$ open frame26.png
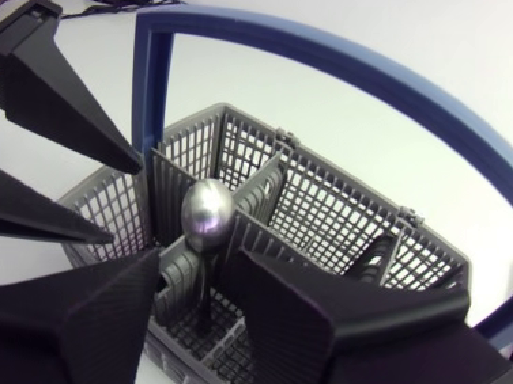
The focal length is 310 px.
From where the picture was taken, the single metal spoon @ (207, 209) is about 5.2 in away.
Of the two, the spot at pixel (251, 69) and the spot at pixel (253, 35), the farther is the spot at pixel (251, 69).
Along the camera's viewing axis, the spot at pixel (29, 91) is 3.9 in out.
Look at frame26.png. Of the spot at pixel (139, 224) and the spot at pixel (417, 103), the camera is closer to the spot at pixel (417, 103).
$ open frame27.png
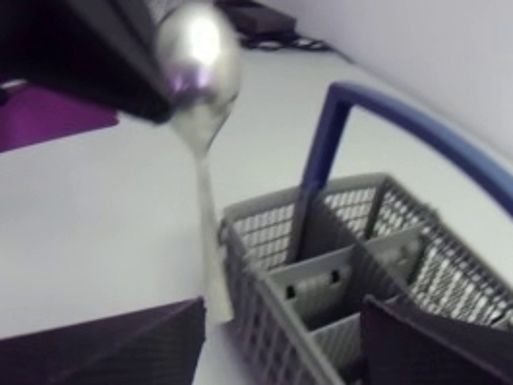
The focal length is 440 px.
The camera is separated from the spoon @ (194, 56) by 4.8 in.
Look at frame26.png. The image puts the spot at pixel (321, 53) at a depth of 3.1 in.
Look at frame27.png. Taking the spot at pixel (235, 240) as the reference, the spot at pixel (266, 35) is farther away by 28.5 in.
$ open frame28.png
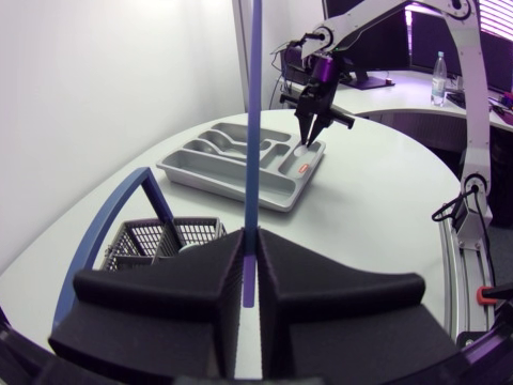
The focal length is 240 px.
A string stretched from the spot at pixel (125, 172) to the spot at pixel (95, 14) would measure 20.3 in.
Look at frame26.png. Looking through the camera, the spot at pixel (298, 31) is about 3.2 in away.
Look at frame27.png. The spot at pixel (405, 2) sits 30.6 in from the camera.
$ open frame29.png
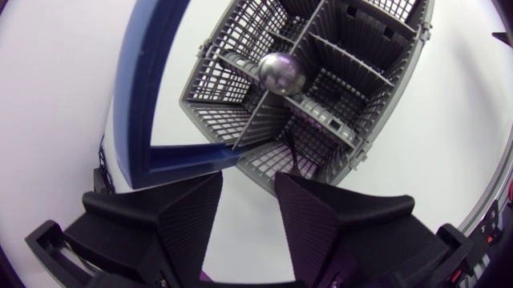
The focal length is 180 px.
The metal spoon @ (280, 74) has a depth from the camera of 4.3 in.
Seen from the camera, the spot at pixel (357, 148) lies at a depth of 4.0 in.
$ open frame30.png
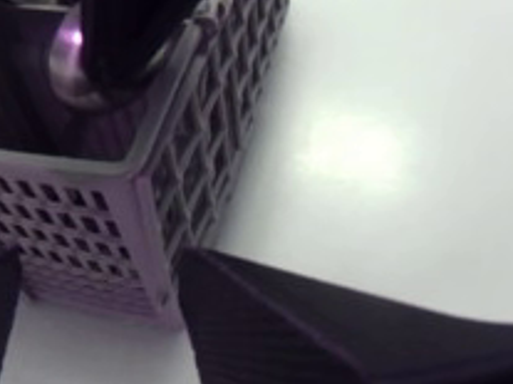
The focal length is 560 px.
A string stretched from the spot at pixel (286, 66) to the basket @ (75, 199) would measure 7.2 in.
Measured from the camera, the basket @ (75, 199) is 5.3 in away.
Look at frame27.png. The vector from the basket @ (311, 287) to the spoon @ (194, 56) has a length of 8.1 in.
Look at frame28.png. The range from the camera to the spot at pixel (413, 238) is 14.8 in.
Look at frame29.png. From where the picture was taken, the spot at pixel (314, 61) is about 6.3 in away.
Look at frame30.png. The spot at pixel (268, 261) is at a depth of 9.2 in.
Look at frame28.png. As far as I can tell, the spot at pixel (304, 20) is 67.1 in from the camera.
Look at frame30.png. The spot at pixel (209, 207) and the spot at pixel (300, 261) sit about 2.5 in from each other.
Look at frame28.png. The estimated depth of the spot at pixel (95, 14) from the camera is 17.6 in.
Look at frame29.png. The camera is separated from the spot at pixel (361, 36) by 5.5 in.
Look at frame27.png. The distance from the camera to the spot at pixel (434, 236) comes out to 12.5 in.
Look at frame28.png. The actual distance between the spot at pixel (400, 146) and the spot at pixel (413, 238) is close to 15.1 in.
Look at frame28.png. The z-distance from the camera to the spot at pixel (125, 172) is 26.4 in.
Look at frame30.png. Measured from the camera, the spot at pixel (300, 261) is 9.2 in away.
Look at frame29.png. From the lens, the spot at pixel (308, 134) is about 8.6 in away.
